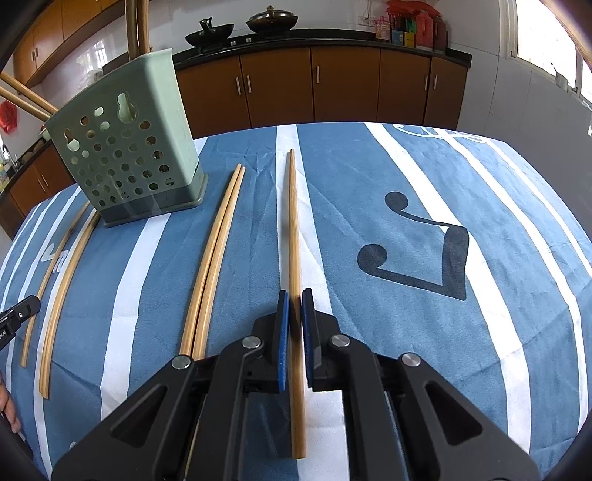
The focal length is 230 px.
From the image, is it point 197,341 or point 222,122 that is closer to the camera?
point 197,341

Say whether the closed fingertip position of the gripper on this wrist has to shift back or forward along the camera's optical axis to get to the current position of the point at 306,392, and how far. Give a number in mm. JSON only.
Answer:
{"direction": "back", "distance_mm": 31}

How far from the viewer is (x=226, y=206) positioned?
18.7 centimetres

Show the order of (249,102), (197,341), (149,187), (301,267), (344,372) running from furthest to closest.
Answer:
1. (249,102)
2. (149,187)
3. (301,267)
4. (197,341)
5. (344,372)

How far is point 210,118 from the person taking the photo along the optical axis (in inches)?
44.69

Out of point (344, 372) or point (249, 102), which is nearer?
point (344, 372)

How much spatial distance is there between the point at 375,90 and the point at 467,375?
1.49 meters

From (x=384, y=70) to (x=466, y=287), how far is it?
1.43 meters

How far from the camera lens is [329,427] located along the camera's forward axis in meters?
0.08

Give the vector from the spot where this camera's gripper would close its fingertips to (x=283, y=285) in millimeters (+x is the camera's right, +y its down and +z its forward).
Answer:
(-9, -8, 11)

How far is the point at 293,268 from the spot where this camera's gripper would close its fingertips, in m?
0.02

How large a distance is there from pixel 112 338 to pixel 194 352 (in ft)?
0.25

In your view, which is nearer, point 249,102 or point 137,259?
point 137,259

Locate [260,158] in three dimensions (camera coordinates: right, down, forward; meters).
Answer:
(-0.040, -0.092, 0.244)

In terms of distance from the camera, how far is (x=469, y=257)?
0.14m

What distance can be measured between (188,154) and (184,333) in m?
0.15

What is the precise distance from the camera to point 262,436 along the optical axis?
3.23 inches

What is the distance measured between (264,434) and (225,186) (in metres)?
0.21

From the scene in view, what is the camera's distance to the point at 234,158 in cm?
24.9

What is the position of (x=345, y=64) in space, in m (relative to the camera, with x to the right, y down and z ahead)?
(0.277, -0.991, 0.989)

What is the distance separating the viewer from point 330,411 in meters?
0.09

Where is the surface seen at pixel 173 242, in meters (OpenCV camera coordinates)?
(-0.102, 0.001, 0.171)

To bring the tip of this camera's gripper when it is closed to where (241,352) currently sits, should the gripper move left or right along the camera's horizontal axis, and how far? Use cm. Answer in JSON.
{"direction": "left", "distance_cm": 2.0}

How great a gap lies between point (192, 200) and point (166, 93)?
0.10 metres

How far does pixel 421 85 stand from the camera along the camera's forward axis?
106.8cm

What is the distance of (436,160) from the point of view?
0.770 ft

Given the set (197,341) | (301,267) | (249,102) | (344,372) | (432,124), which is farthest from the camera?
(432,124)
